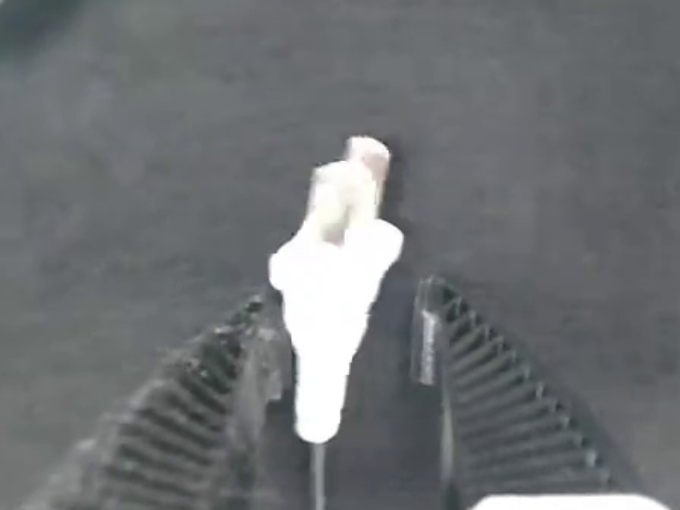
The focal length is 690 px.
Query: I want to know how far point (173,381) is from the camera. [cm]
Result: 10.0 centimetres
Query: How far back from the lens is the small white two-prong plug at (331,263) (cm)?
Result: 10.9 centimetres
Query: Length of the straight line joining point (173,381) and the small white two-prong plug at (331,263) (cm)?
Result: 2.9 centimetres
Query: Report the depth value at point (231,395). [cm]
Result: 9.9 centimetres
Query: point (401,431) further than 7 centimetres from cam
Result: yes
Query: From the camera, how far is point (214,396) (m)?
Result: 0.099 metres
